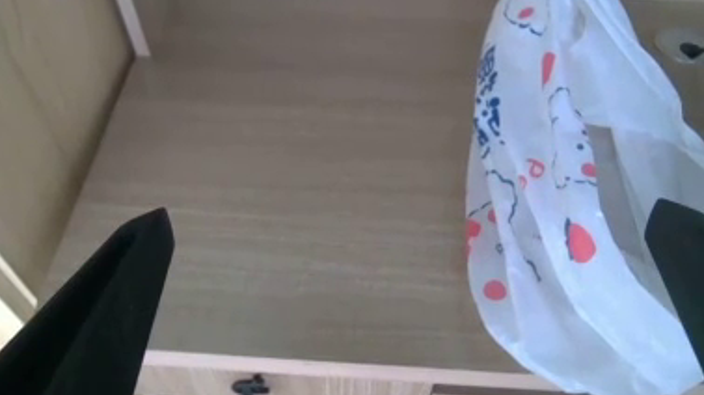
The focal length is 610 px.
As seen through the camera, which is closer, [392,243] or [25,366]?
[25,366]

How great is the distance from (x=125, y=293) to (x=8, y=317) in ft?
1.50

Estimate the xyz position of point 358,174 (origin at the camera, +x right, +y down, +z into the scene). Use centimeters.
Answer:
(0.5, -1.8, 53.6)

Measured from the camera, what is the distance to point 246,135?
1.846ft

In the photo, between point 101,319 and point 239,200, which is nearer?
point 101,319

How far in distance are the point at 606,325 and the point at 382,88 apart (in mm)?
315

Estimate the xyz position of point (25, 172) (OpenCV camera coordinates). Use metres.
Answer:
(-0.248, -0.018, 0.471)

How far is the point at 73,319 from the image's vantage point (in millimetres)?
94

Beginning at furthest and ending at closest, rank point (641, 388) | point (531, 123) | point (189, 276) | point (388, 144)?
point (388, 144), point (189, 276), point (531, 123), point (641, 388)

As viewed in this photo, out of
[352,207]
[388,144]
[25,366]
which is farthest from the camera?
[388,144]

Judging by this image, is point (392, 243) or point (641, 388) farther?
point (392, 243)

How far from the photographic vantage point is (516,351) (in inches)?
15.50

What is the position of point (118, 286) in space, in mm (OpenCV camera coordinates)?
(-39, 15, 101)

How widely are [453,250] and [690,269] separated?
376mm

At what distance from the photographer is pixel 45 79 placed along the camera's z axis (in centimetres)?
49.0

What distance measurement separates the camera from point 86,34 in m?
0.54

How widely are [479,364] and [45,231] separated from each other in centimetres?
35.8

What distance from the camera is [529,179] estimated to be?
41.8 cm

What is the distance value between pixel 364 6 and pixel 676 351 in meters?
0.47

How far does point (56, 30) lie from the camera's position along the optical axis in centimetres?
50.0

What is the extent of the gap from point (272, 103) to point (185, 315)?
0.23 meters

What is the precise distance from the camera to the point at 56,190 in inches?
20.31

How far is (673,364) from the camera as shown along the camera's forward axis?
0.37 meters
